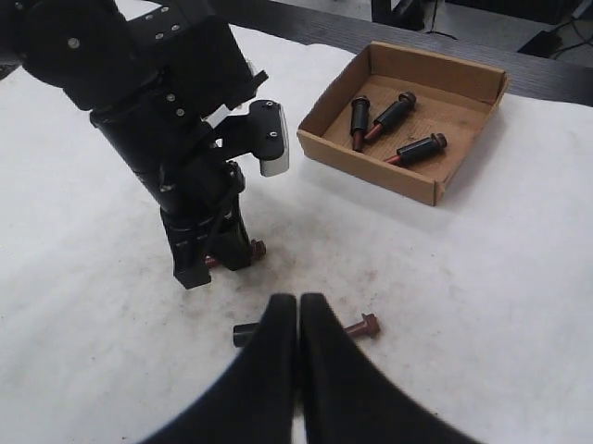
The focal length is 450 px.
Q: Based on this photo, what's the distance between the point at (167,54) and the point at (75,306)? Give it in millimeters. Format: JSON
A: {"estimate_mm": 294}
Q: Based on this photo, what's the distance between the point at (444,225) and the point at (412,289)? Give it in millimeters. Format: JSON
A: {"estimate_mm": 70}
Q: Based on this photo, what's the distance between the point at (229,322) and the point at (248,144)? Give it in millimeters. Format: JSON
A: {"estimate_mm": 168}
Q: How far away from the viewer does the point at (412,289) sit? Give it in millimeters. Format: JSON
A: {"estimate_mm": 387}
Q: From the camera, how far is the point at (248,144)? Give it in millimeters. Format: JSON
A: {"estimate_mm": 329}
